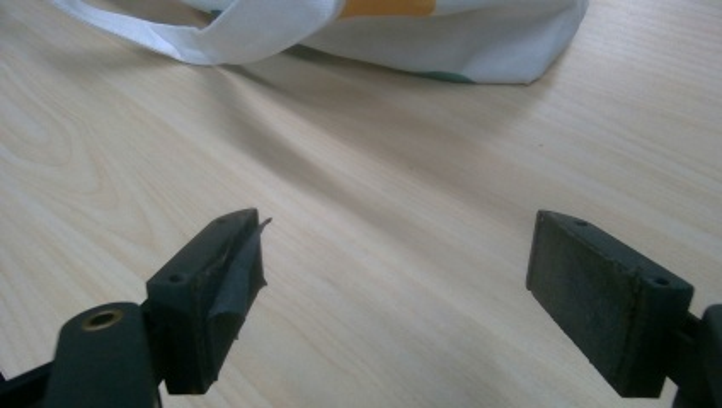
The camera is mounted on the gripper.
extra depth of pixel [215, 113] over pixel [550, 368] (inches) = 3.3
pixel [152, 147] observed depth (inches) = 7.6
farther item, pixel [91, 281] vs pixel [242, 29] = pixel [242, 29]
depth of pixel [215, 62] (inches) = 8.7
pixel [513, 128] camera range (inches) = 7.1
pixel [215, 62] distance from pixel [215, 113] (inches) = 1.6
